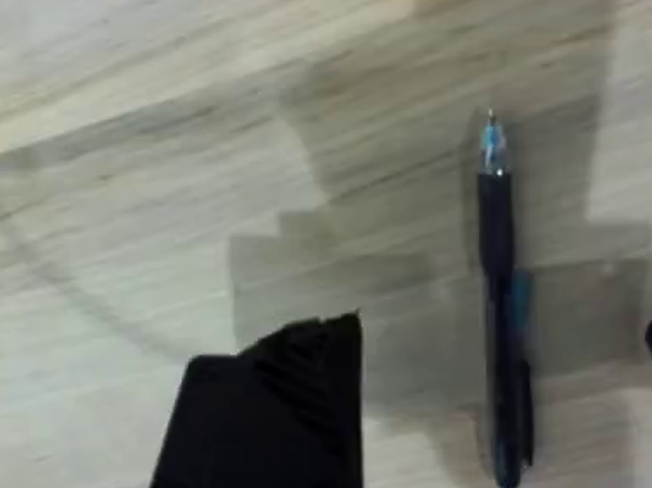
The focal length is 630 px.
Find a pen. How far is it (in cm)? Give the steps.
Location: (500, 305)
Edges: (485, 302), (526, 299)
Apparent size = √((526 - 485)² + (302 - 299)²) = 41 px
Physical size ≈ 1.5 cm
Distance from the camera = focal length · physical size / apparent size = 630 · 1.5 / 41 = 23.0 cm
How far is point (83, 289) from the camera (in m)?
0.220
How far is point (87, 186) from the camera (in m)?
0.205
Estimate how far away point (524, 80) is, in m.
0.191
